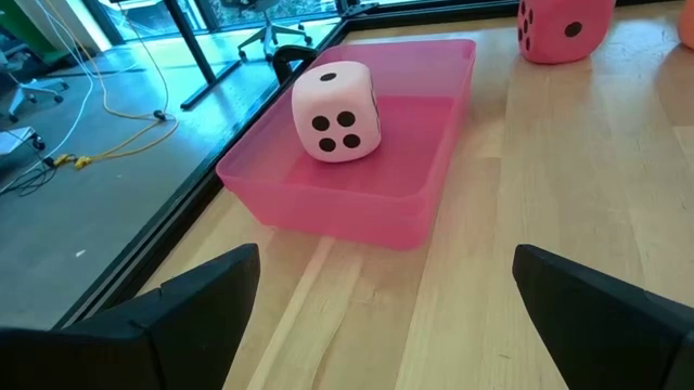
| the pale pink die at (336, 111) span across | 0.079 metres. |
| farther item, the pale pink die at (336, 111) vs the flat red tray at (424, 195) | The pale pink die. |
